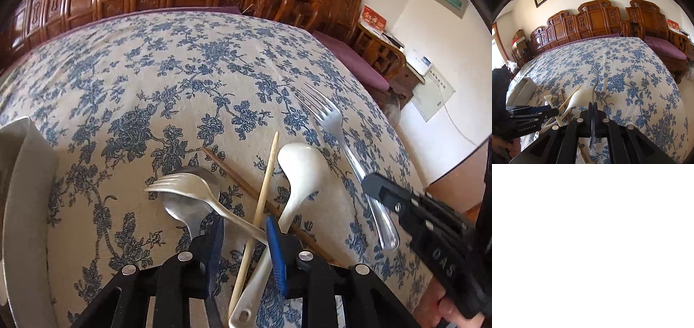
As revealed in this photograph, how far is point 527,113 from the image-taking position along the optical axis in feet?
0.396

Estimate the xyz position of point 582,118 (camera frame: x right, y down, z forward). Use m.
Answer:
(-0.011, 0.040, 0.078)

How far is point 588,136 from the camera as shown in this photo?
64 millimetres

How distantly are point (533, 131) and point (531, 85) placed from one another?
0.821ft

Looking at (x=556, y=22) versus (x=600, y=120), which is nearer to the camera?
(x=600, y=120)

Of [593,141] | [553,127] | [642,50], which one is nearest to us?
[553,127]

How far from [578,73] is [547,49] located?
1.601 meters

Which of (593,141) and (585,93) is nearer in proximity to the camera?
(593,141)

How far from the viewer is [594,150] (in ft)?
0.322

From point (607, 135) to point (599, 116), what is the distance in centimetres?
2.7

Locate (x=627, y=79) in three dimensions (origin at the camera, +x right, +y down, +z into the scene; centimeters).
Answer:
(9.2, -0.7, 19.6)

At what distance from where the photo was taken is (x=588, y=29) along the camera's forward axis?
1.025 metres

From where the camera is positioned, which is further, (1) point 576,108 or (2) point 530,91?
(2) point 530,91

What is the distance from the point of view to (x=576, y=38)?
114.4 cm

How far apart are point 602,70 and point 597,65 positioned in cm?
3.9

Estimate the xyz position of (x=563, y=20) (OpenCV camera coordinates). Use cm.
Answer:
(-51.0, -108.2, 99.2)

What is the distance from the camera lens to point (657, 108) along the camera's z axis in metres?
0.119

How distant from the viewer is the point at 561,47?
1136 millimetres

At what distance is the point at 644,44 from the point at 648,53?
0.122 m

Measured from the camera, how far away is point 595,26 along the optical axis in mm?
973

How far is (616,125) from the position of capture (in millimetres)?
67

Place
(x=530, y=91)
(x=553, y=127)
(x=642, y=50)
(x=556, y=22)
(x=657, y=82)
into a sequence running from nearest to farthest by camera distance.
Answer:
(x=553, y=127)
(x=657, y=82)
(x=530, y=91)
(x=642, y=50)
(x=556, y=22)

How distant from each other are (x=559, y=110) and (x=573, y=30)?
1.318 meters
